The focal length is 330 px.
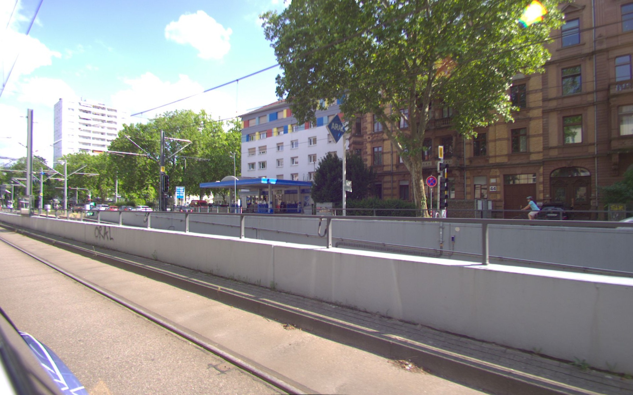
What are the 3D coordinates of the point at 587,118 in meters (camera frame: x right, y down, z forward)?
(20.21, -5.58, 24.07)

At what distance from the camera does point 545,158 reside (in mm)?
25540

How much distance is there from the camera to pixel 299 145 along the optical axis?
183ft

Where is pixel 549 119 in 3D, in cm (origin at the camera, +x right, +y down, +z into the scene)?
(1846, -577, 2557)

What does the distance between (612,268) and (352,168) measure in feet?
76.4

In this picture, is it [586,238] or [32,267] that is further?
[586,238]

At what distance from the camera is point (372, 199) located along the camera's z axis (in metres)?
28.9

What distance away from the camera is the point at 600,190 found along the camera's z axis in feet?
64.1

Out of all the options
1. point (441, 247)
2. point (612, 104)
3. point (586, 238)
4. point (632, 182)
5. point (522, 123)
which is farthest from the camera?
point (522, 123)

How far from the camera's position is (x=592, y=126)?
23896mm

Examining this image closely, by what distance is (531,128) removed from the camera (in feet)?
86.2

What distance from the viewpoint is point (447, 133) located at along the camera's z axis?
96.6 feet

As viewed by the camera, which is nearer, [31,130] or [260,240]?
[260,240]

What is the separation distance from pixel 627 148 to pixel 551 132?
4782mm

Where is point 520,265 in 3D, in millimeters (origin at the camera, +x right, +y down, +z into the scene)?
(6157, 1986, 9710)

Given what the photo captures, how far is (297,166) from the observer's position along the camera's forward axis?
5576 cm

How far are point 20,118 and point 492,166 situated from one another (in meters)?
33.9

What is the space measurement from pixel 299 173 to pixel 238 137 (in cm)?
2481

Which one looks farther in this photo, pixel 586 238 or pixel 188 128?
pixel 188 128

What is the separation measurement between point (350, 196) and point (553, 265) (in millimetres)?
22275

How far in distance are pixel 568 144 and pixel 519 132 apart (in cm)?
343

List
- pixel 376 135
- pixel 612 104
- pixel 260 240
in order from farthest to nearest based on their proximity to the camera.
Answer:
1. pixel 376 135
2. pixel 612 104
3. pixel 260 240

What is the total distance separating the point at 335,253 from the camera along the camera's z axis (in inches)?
559
